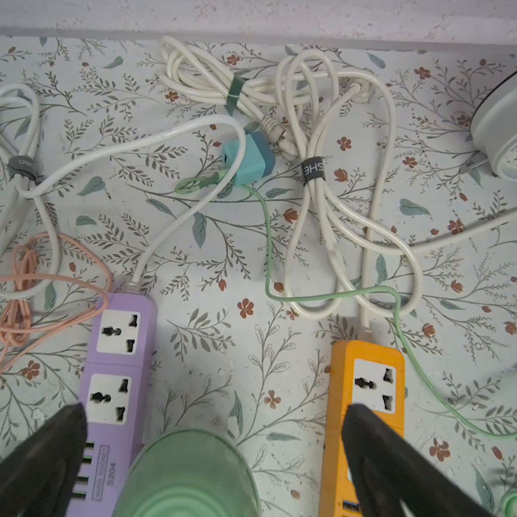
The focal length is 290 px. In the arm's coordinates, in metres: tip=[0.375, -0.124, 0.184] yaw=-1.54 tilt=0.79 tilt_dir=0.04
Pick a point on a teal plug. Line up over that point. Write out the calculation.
Teal plug: pixel (260, 158)
Going straight down, the gripper lands at: (223, 382)
Offset right in the image ~ 0.039 m
Offset up in the image ~ 0.200 m
Image right, in the arm's axes = (cos(yaw), sin(yaw)) = (cos(-1.54), sin(-1.54)) = (0.031, -1.000)
Image up, in the arm's axes = (-sin(yaw), cos(yaw)) = (1.000, 0.031)
Move = offset right * image right + offset up * image up = 0.039 * (0.031, -1.000) + 0.200 * (1.000, 0.031) = (0.201, -0.033) m
Goal = tip + move = (0.375, -0.124) + (0.201, -0.033) = (0.576, -0.157) m
Length of the move = sqrt(0.201**2 + (-0.033)**2) = 0.204 m
Lined up before the move (within 0.02 m)? 0.204 >= 0.02, so no
